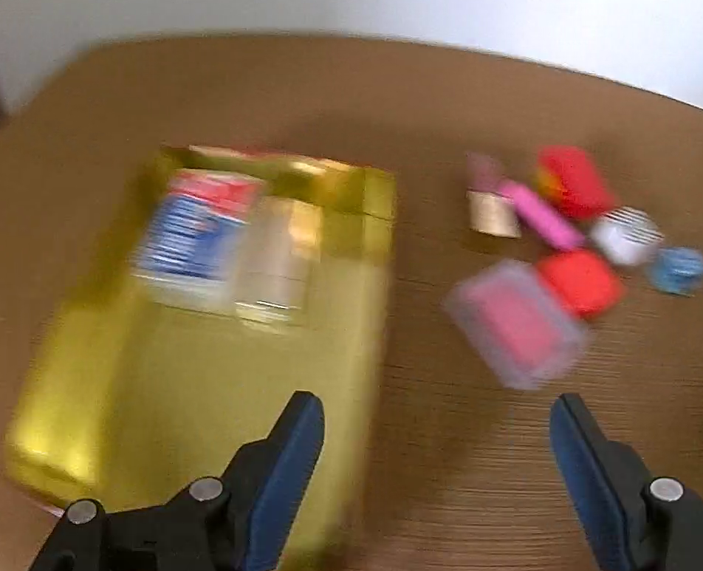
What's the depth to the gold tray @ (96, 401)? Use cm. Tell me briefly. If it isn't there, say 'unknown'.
Roughly 24.6 centimetres.
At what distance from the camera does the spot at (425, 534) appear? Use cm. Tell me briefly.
Close to 20.3 centimetres.
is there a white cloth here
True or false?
false
